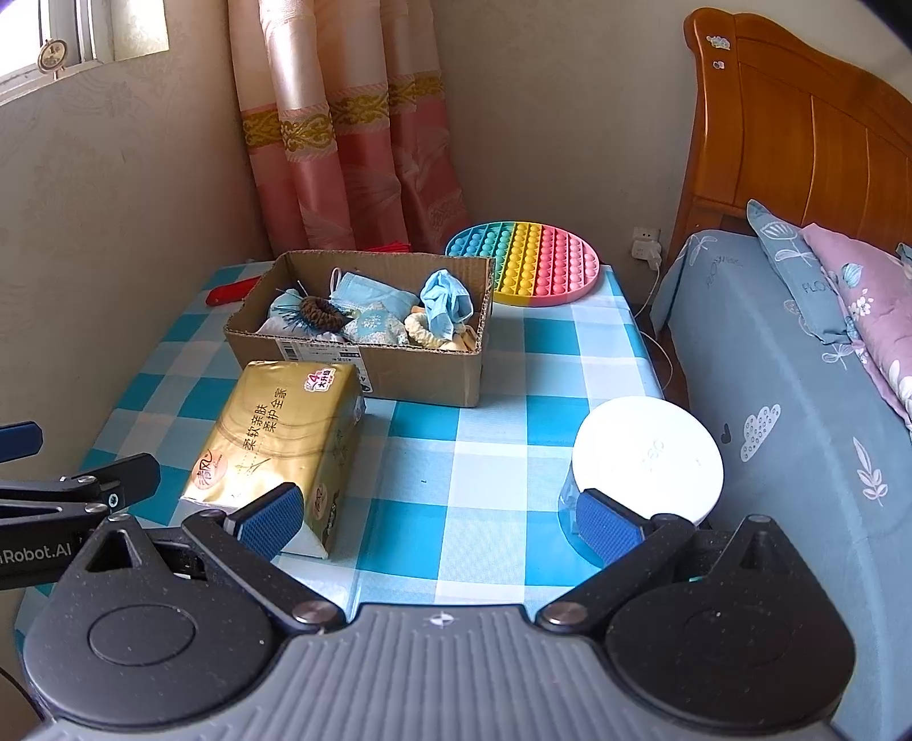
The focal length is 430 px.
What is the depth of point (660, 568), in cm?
6.7
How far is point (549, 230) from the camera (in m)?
0.559
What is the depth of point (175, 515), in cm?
28.9
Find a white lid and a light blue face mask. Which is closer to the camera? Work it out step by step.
White lid: pixel (641, 451), depth ~ 23.2 cm
Light blue face mask: pixel (356, 292), depth ~ 41.3 cm
Comparison: 23.2 < 41.3
Answer: white lid
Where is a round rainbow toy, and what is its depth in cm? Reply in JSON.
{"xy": [542, 266], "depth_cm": 49.2}
